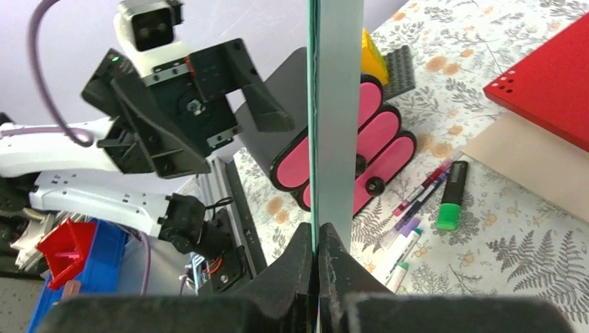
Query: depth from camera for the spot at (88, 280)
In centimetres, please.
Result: 87.0 centimetres
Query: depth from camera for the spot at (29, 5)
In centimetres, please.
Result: 69.7 centimetres
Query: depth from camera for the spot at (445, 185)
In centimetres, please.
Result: 51.2 centimetres
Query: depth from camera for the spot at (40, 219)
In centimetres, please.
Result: 142.6 centimetres
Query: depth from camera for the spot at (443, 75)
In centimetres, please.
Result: 63.8 centimetres
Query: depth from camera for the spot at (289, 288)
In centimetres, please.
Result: 7.8 centimetres
